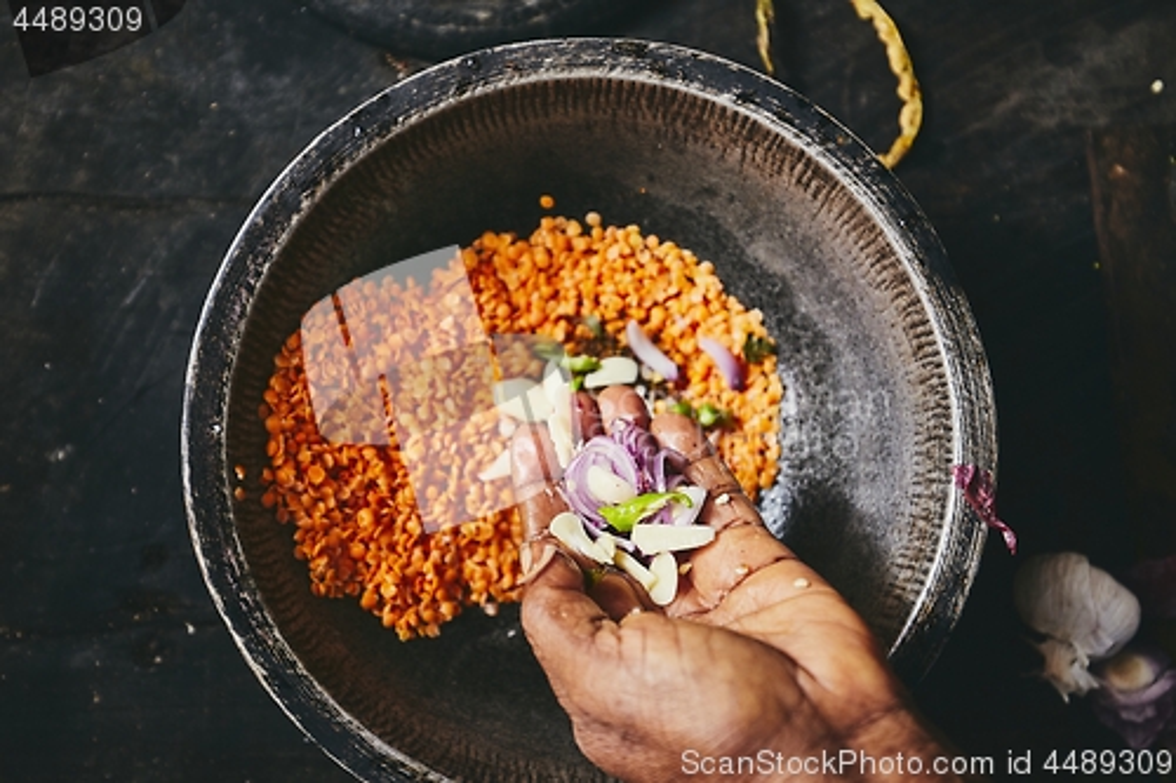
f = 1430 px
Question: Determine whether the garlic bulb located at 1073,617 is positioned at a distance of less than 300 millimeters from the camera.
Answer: nope

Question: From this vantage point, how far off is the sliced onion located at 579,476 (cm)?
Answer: It's about 48.6 centimeters away.

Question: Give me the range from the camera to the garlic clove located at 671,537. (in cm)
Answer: That's 46.9 centimeters.

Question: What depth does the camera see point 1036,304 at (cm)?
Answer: Around 56.5 centimeters.

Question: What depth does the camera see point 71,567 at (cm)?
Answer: It's about 56.4 centimeters away.

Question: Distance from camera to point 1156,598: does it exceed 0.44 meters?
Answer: yep

